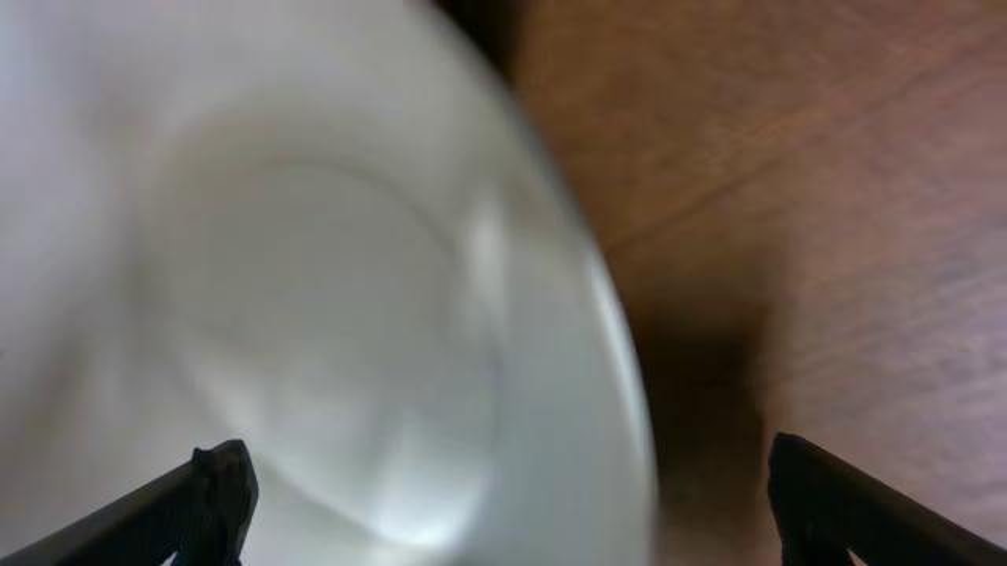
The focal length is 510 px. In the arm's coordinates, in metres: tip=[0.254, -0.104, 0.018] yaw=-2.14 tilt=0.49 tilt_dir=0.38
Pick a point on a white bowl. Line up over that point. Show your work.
White bowl: pixel (306, 280)
Where the gripper would land: (546, 412)
Offset right in the picture: about -0.073 m
Offset up in the picture: about 0.027 m
Picture right, in the arm's axes = (cos(yaw), sin(yaw)) = (cos(-2.14), sin(-2.14)) = (-0.539, -0.842)
Picture up, in the arm's axes = (-sin(yaw), cos(yaw)) = (0.842, -0.539)
Move = offset right * picture right + offset up * picture up = -0.073 * (-0.539, -0.842) + 0.027 * (0.842, -0.539) = (0.062, 0.047) m
New position = tip + move = (0.254, -0.104) + (0.062, 0.047) = (0.316, -0.057) m
Length of the move = sqrt(0.062^2 + 0.047^2) = 0.078 m
Lined up to begin with (within 0.02 m)? 0.078 >= 0.02, so no
